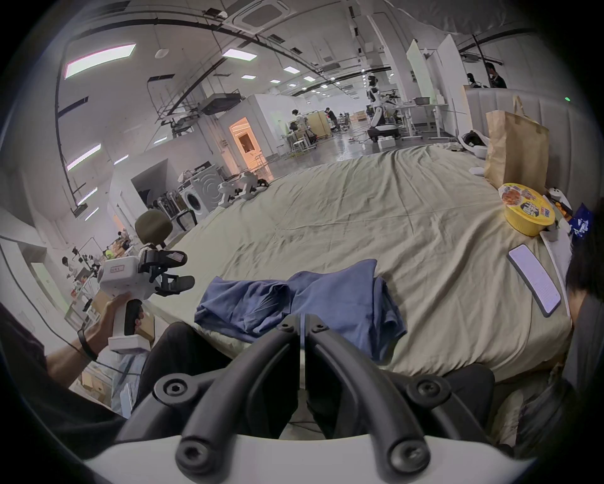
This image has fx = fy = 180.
farther item, pixel (367, 285) vs pixel (225, 128): pixel (225, 128)
pixel (415, 280) z distance from camera: 0.9 feet
d_depth(pixel (163, 130), pixel (446, 145)): 13.7 feet
pixel (225, 128)–pixel (415, 280) distance: 28.9 feet
distance camera to pixel (378, 98): 9.5 feet
estimated 3D distance, pixel (367, 285) to pixel (163, 130): 28.6 feet
camera depth of pixel (334, 153): 12.7 feet
